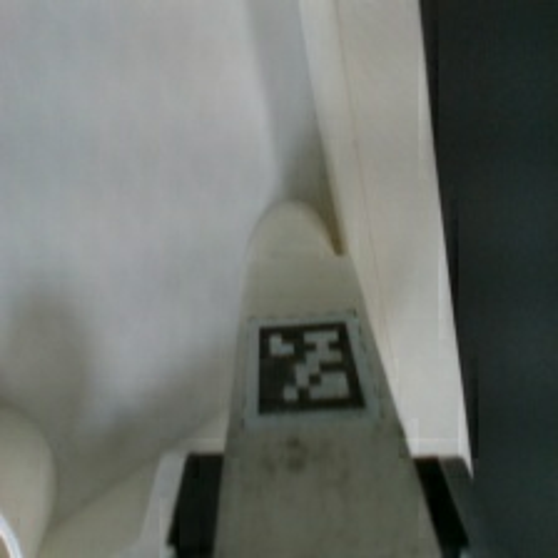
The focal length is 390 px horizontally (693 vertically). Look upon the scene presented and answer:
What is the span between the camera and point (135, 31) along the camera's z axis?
12.3 cm

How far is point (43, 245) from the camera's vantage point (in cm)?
13.4

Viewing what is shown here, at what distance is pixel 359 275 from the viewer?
0.391 feet

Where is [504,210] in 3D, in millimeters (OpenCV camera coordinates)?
(84, -14, 149)

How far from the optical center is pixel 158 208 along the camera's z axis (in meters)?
0.135

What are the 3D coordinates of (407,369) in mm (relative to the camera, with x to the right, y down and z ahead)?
(40, 17, 128)

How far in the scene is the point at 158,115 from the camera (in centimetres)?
12.9

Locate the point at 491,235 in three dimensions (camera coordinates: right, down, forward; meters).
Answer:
(0.080, -0.008, 0.151)

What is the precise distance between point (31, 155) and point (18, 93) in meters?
0.011

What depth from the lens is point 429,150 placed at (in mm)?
112

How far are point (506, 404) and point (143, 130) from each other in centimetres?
15.8

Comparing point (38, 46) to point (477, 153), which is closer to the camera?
point (38, 46)

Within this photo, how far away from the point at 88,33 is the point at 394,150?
0.095 metres

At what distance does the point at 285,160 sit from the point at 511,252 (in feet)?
0.301

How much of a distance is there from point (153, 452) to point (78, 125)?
7.3 cm

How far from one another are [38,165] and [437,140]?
0.443 feet

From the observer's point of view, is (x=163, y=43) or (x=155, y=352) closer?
(x=163, y=43)

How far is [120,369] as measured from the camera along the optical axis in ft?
0.480

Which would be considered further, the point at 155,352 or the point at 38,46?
the point at 155,352

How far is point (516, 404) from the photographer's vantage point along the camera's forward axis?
0.556 feet

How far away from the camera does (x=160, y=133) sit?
0.426 feet
